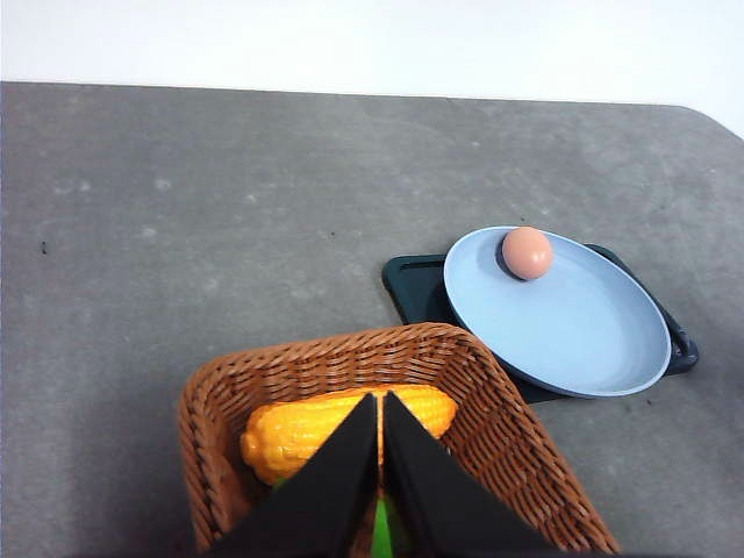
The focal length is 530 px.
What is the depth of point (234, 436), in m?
0.307
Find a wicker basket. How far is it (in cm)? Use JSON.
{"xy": [496, 438], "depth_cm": 33.5}
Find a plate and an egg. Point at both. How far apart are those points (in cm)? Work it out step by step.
Plate: at (582, 330), depth ≈ 48.9 cm
Egg: at (526, 249), depth ≈ 50.4 cm
Gap across the image ≈ 9.0 cm
Depth gap = 50.4 - 48.9 = 1.5 cm
Total distance = sqrt(gap across the image^2 + depth gap^2) = sqrt(9.0^2 + 1.5^2) = 9.1 cm
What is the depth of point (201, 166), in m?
0.550
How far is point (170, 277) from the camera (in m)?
0.430
